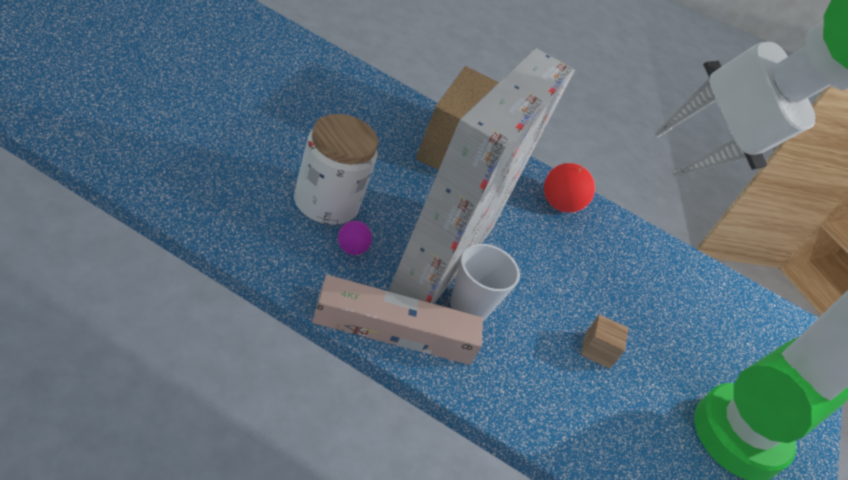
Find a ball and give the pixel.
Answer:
(355,238)

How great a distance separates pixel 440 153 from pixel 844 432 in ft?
5.34

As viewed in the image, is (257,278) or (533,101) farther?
(257,278)

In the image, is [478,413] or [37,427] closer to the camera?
[478,413]

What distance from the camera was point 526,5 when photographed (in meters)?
3.30

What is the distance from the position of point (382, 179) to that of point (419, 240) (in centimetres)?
24.1

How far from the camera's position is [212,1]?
4.184ft

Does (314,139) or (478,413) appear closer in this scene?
(478,413)

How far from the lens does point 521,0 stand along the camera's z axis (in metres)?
3.32

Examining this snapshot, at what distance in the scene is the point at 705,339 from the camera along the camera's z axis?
3.517 feet

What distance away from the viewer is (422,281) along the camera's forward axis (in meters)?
0.91

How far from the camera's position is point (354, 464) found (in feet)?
5.31

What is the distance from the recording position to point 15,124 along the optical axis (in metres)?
0.96

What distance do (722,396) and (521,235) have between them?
0.34 meters

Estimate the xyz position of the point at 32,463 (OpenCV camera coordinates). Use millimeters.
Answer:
(-719, 411, 1428)

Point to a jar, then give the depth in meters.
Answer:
[336,168], 0.932 meters

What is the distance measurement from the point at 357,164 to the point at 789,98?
47.9 centimetres

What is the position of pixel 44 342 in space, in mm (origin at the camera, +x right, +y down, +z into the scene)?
(-780, 211, 1598)

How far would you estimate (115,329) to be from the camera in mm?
1667
